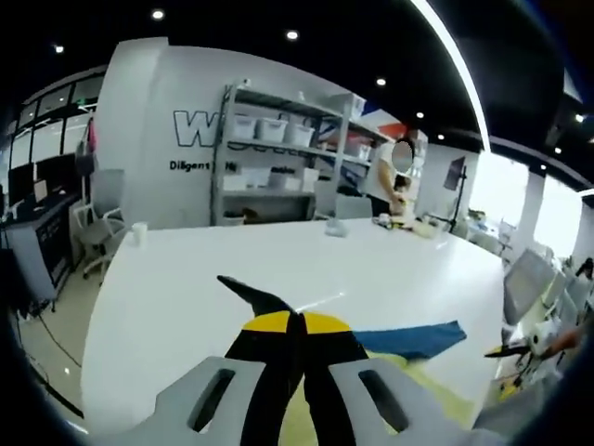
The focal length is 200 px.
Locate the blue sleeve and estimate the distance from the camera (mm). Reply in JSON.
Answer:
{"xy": [413, 339], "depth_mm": 383}

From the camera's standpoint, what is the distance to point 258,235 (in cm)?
89.2

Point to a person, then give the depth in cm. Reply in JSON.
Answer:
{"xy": [383, 171], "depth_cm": 162.9}

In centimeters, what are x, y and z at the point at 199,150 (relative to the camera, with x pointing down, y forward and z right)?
(-87.7, 209.7, -125.8)

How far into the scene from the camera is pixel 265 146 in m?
2.550

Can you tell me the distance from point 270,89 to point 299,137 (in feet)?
3.170

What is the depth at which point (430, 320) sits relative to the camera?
0.454 metres

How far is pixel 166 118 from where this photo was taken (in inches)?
66.98

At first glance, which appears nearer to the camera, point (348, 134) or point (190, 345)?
point (190, 345)

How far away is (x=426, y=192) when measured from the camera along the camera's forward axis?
174.92 inches

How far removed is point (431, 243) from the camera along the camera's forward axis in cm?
114.3

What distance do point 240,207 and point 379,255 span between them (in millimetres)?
2120

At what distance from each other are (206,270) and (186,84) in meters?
2.406

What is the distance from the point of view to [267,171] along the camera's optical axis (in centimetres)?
234.5

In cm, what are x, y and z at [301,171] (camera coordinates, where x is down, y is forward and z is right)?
(-66.1, 252.4, 0.4)

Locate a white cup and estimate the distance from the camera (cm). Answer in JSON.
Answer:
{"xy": [139, 230], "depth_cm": 56.6}

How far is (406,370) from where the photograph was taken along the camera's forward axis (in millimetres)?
295

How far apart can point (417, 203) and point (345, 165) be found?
2.610 metres

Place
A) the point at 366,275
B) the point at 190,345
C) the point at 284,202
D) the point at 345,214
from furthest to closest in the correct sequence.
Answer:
the point at 284,202 → the point at 345,214 → the point at 366,275 → the point at 190,345

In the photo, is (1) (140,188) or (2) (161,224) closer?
(1) (140,188)
